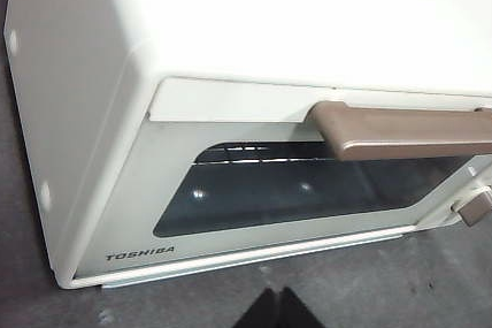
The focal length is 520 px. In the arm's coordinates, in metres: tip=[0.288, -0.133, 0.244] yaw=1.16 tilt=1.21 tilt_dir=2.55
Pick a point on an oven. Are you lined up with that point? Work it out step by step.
Oven: pixel (293, 73)
Going straight down, the gripper lands: below the image
Error right in the image ≈ 0.009 m
Error up in the image ≈ 0.114 m
Image right, in the arm's axes = (cos(yaw), sin(yaw)) = (cos(1.16), sin(1.16)) = (0.399, 0.917)
Image up, in the arm's axes = (-sin(yaw), cos(yaw)) = (-0.917, 0.399)
Move = error right * image right + error up * image up = 0.009 * (0.399, 0.917) + 0.114 * (-0.917, 0.399) = (-0.101, 0.054) m
Target = tip + move = (0.288, -0.133) + (-0.101, 0.054) = (0.187, -0.079) m
Length of the move = sqrt((-0.101)^2 + 0.054^2) = 0.115 m
Lined up (within 0.02 m)? 0.115 >= 0.02, so no
